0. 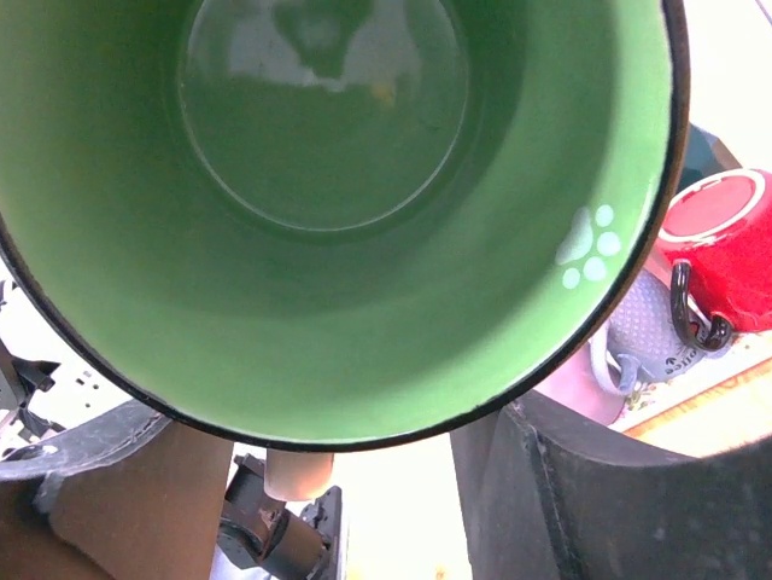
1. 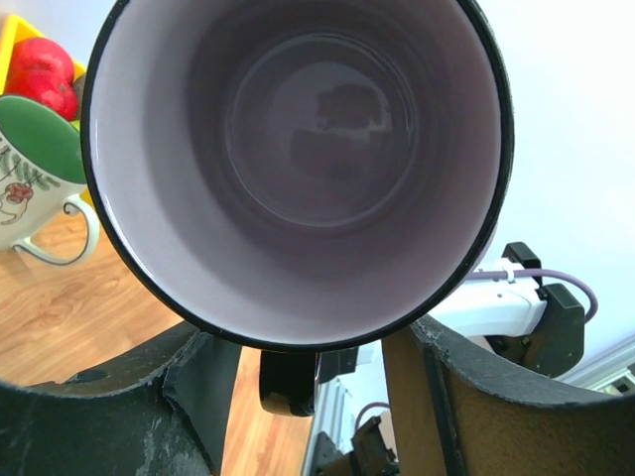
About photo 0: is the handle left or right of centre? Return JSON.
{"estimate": "right"}
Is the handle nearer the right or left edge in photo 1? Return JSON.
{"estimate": "left"}
